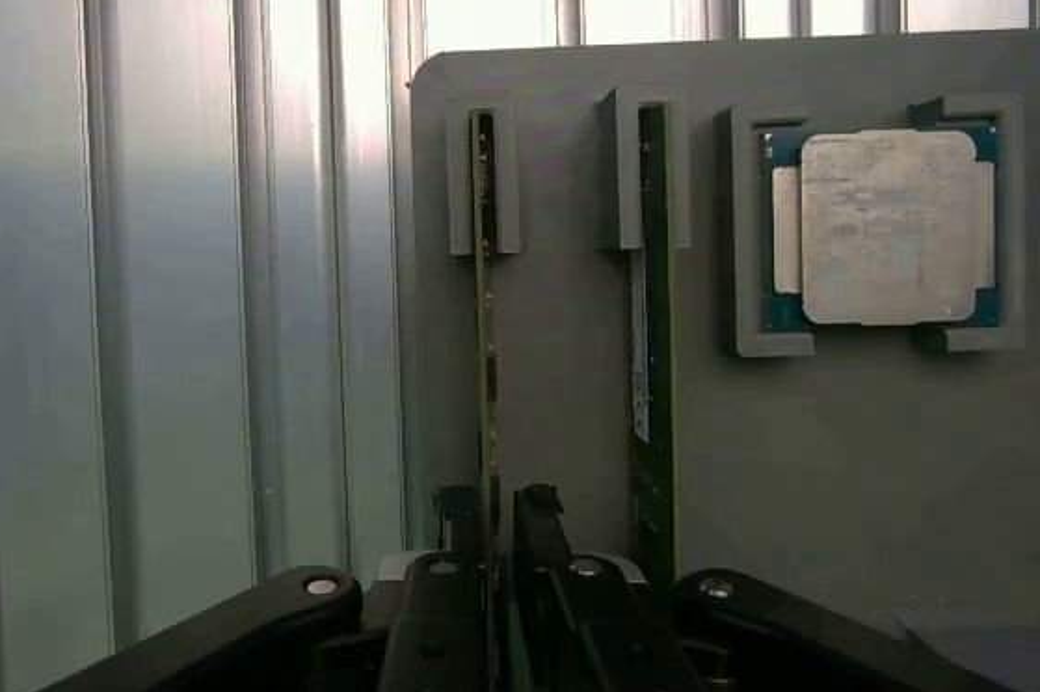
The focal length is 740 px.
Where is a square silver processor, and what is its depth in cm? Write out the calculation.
Position in the image: (888, 198)
Edge pixels: (890, 131), (890, 324)
Apparent size = 324 − 131 = 193 px
Physical size ≈ 4.3 cm
Distance from the camera = focal length × physical size / apparent size = 740 × 4.3 / 193 = 16.5 cm
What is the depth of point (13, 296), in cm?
19.3
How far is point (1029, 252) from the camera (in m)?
0.174
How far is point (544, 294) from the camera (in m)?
0.180
